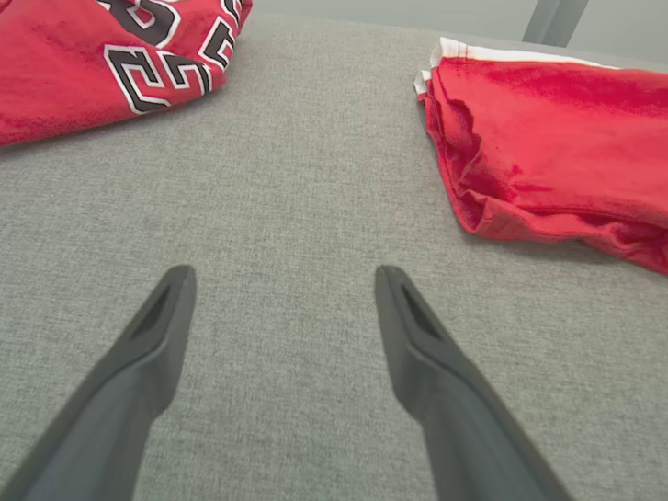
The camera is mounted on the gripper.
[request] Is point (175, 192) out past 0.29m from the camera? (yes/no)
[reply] no
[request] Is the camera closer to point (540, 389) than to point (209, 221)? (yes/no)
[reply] yes
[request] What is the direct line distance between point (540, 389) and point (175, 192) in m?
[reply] about 0.174m
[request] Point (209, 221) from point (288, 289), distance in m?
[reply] about 0.051m
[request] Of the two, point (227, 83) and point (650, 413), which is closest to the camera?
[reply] point (650, 413)
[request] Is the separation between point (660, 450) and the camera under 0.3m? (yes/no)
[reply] yes
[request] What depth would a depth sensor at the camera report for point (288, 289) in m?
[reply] about 0.182m
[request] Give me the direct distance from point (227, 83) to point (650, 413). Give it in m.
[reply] about 0.275m
